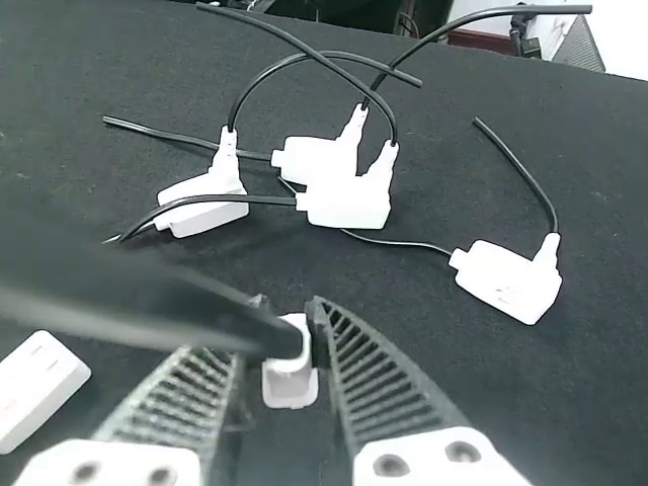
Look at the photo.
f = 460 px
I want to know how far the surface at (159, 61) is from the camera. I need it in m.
Somewhere near 0.371 m.
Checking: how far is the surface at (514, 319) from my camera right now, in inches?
Its depth is about 10.0 in.
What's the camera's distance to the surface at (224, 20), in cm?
40.6 cm, roughly.
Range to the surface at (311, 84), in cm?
Depth: 36.2 cm.
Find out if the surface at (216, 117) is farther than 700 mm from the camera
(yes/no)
no
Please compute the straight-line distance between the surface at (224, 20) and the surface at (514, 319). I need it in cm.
approx 33.9 cm
